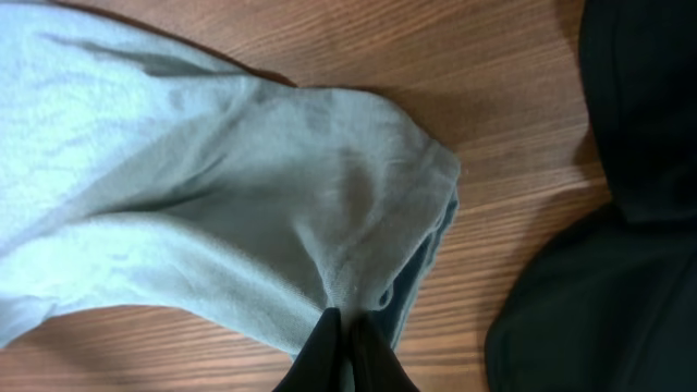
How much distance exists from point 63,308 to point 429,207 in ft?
1.331

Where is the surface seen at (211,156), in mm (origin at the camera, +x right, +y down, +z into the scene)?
(-102, -30, 269)

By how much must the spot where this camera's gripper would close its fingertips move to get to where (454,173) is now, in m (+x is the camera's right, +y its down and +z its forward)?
(0.071, -0.049, 0.134)

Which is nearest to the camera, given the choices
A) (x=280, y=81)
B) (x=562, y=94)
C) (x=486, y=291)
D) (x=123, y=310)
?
(x=562, y=94)

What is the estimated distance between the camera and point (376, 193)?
0.240m

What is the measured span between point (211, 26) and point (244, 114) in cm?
6.0

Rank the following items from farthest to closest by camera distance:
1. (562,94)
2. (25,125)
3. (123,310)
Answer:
(123,310)
(25,125)
(562,94)

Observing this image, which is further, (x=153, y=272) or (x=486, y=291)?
(x=153, y=272)

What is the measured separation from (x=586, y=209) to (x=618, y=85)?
7.8 cm

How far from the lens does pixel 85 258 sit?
0.336 meters

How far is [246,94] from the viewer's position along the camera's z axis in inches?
9.57

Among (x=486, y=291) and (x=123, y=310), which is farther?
(x=123, y=310)

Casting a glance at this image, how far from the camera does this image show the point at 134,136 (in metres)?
0.278

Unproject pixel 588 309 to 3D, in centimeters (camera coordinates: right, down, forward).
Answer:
(16.7, 7.9, 24.0)

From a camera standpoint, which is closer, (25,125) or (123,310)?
(25,125)

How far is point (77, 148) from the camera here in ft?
0.976

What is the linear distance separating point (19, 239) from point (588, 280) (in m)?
0.506

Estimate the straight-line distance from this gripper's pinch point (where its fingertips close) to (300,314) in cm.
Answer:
20.0

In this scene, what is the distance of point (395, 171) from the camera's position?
0.234 m

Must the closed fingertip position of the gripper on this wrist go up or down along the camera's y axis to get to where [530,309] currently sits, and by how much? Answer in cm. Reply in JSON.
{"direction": "down", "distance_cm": 4.6}

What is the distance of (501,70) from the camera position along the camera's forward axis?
0.207 meters

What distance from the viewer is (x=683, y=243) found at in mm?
196

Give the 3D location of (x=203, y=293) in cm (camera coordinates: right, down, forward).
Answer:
(-12.4, 8.6, 30.8)

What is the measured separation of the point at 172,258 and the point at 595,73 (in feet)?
1.091

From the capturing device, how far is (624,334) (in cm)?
23.6

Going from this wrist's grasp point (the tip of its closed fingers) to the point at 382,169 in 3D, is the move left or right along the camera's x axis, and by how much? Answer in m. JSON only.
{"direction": "right", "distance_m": 0.025}

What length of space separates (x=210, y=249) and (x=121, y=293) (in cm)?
13.3
